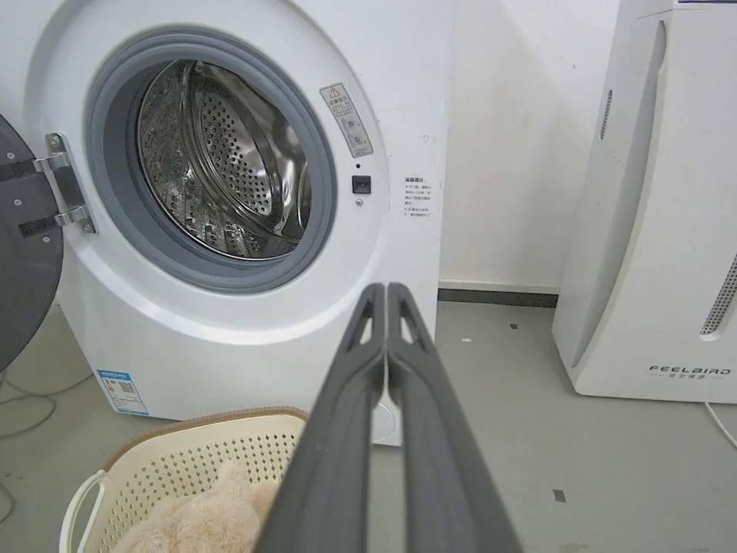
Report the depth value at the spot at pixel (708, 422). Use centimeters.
68.5 cm.

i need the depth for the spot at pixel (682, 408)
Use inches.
28.3 in.

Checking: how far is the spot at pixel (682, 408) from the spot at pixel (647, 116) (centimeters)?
57.9 cm.

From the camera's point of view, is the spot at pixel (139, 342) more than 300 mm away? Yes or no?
Yes.

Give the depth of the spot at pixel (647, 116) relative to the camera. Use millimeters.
513 mm.

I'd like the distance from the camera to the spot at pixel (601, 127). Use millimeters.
641 mm.

